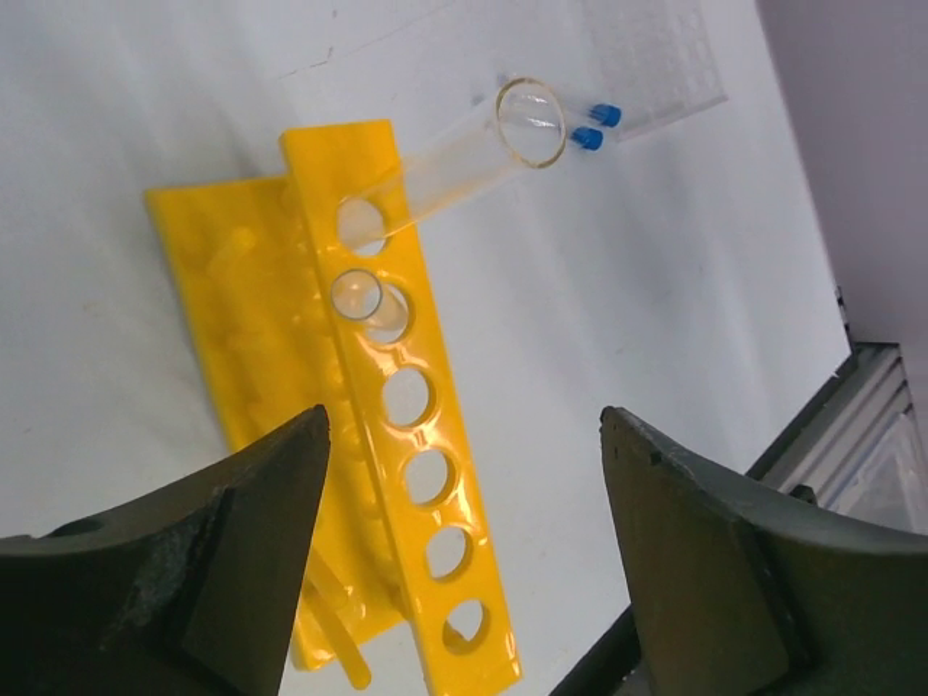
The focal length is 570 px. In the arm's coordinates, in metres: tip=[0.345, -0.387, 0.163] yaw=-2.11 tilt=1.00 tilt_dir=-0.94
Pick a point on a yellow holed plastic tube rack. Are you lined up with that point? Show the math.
Yellow holed plastic tube rack: pixel (255, 254)
Spot straight below the gripper: (376, 403)
Offset right in the image ≈ -0.028 m
Offset up in the image ≈ 0.062 m
Image right, in the arm's axes = (cos(yaw), sin(yaw)) = (cos(-2.11), sin(-2.11)) = (-0.513, -0.858)
Image up, in the arm's axes = (-sin(yaw), cos(yaw)) = (0.858, -0.513)
Move = offset right · image right + offset up · image up = -0.028 · (-0.513, -0.858) + 0.062 · (0.858, -0.513) = (0.068, -0.008) m
Goal = tip + move = (0.345, -0.387) + (0.068, -0.008) = (0.413, -0.395) m
Distance to move = √(0.068² + (-0.008)²) = 0.068 m
Lined up (within 0.02 m)? 0.068 ≥ 0.02, so no
